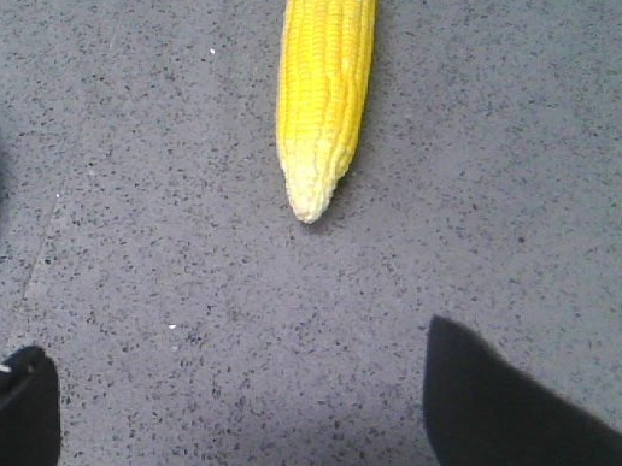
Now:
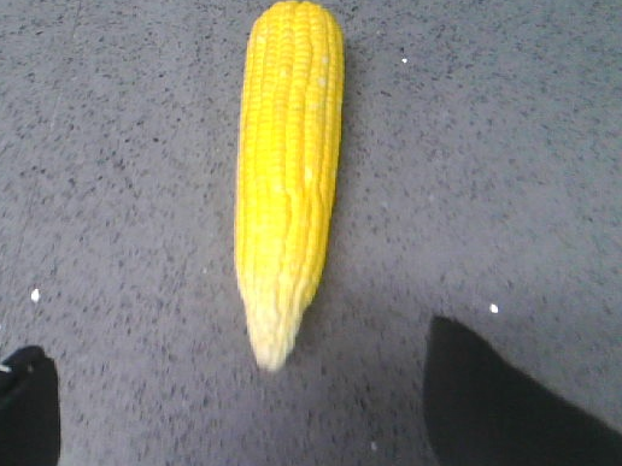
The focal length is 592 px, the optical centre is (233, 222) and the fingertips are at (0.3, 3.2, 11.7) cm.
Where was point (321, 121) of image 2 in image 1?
[357, 26]
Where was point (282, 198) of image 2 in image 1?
[322, 79]
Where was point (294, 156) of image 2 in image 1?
[333, 48]
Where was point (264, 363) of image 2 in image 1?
[302, 212]
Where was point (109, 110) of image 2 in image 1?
[162, 36]
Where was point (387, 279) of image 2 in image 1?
[412, 173]
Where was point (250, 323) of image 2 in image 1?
[289, 183]
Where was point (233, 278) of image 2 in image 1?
[271, 166]
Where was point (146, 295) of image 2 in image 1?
[192, 176]
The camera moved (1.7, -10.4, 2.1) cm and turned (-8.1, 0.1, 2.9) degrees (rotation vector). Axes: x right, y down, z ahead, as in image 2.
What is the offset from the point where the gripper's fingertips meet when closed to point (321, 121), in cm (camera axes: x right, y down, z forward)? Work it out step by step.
Match in image 1: (357, 26)
Lens distortion: small
Corrected for the turn = (357, 26) rotated by (8.1, -0.1, -2.9) degrees = (351, -79)
Disparity in y = -79 - 121 = -200 px
Pixels from centre = -79 - 222 = -301 px
Depth = (focal length * move down - pixels from centre * move ahead) / disparity = (592 * (-10.4) - (-301) * 2.1) / (-200) = (-6156.8 - (-632.1)) / (-200) = -5524.7 / (-200) = 27.6 cm
Right of the camera = (x - centre x) * depth / focal length = (321 - 233) * 27.6 / 592 = 4.1 cm
Down from the camera = (y - centre y) * depth / focal length = (121 - 222) * 27.6 / 592 = -4.7 cm
From the fingertips = (right, down, depth) - fingertips = (4.1, -4.7, 27.6) - (0.3, 3.2, 11.7) = (3.8, -7.9, 15.9) cm
Between the fingers? no
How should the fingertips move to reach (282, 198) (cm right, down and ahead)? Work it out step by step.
Match in image 1: (322, 79)
Lens distortion: small
Corrected for the turn = (322, 79) rotated by (8.1, -0.1, -2.9) degrees = (315, -18)
Disparity in y = -18 - 198 = -216 px
Pixels from centre = -18 - 222 = -240 px
Depth = (focal length * move down - pixels from centre * move ahead) / disparity = (592 * (-10.4) - (-240) * 2.1) / (-216) = (-6156.8 - (-504)) / (-216) = -5652.8 / (-216) = 26.2 cm
Right of the camera = (x - centre x) * depth / focal length = (282 - 233) * 26.2 / 592 = 2.2 cm
Down from the camera = (y - centre y) * depth / focal length = (198 - 222) * 26.2 / 592 = -1.1 cm
From the fingertips = (right, down, depth) - fingertips = (2.2, -1.1, 26.2) - (0.3, 3.2, 11.7) = (1.9, -4.3, 14.5) cm
Between the fingers? no
